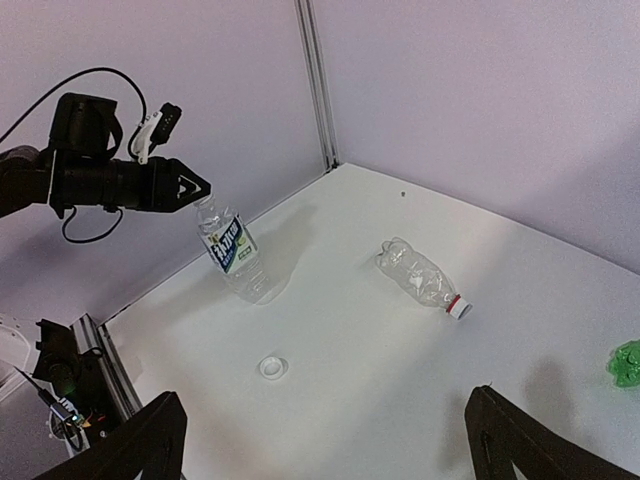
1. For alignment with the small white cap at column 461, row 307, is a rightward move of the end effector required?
yes
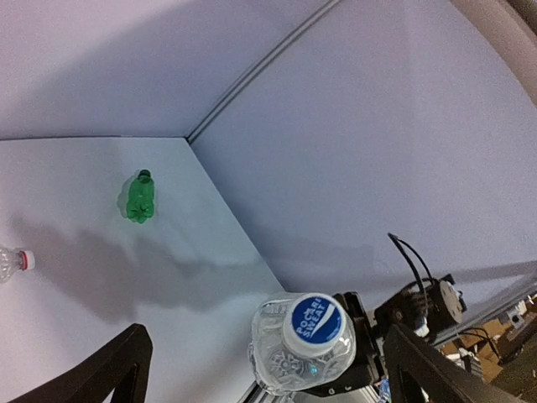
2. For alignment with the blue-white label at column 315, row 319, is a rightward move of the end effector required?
yes
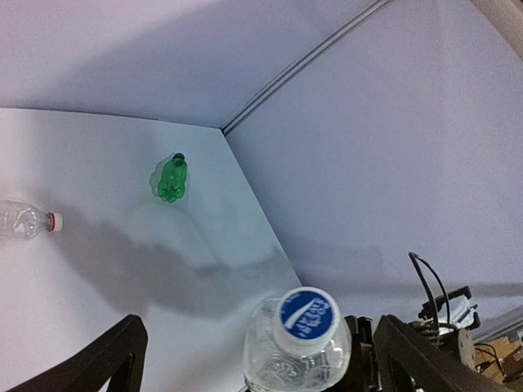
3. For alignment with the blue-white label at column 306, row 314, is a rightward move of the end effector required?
yes
